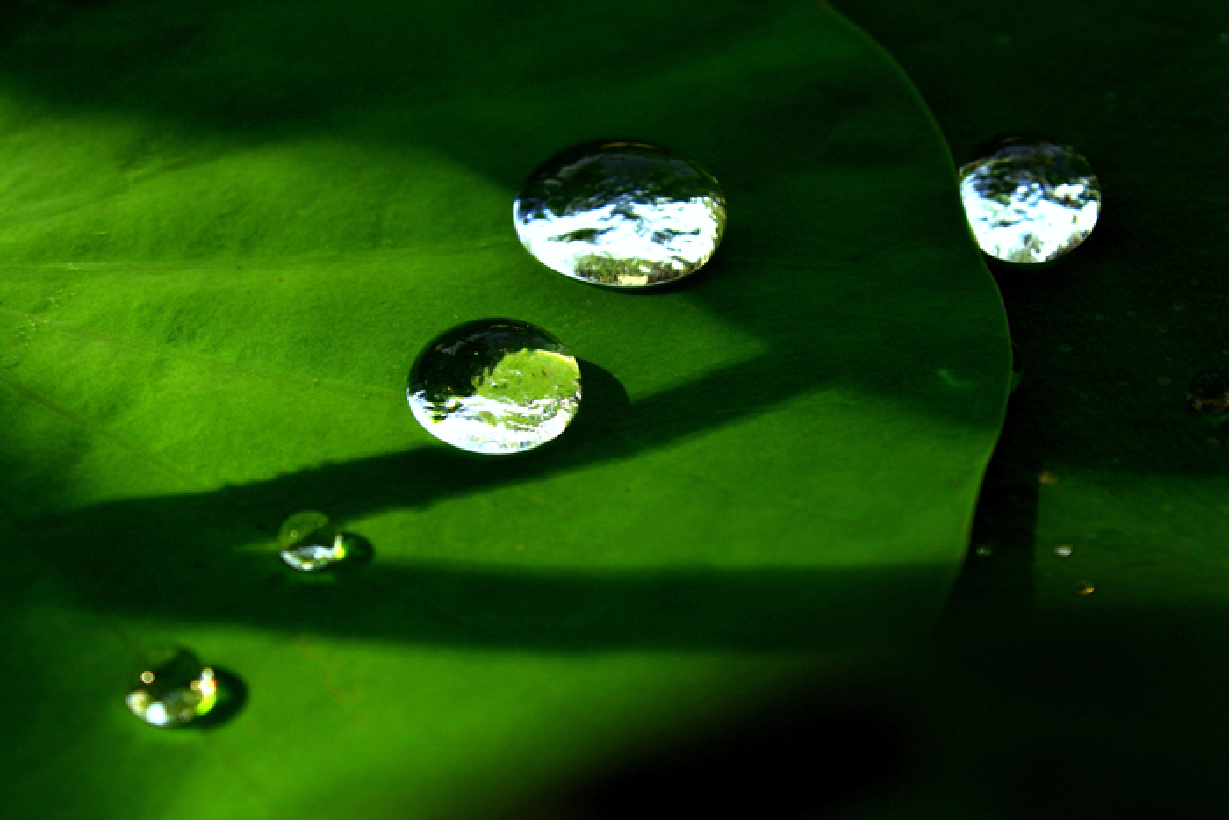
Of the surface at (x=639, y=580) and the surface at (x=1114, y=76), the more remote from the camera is the surface at (x=1114, y=76).
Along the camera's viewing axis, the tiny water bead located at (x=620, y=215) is 5.3 cm out.
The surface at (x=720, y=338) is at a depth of 5.0 cm.
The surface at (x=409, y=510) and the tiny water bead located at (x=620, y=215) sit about 1.9 cm from each other.
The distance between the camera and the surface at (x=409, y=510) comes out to 4.5 cm.
